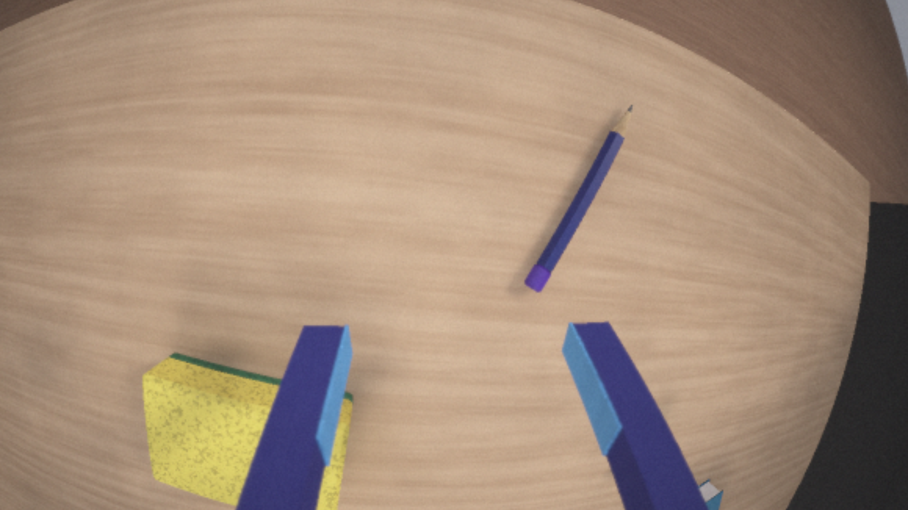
The end effector points straight at the pencil at [578, 207] after shifting 6 centimeters to the right and 2 centimeters up.
Looking through the camera, the surface at [227, 83] is about 14 centimeters away.
Counting only the direction the gripper points, the pencil at [578, 207] is ahead of the jaw tips by 6 centimeters.
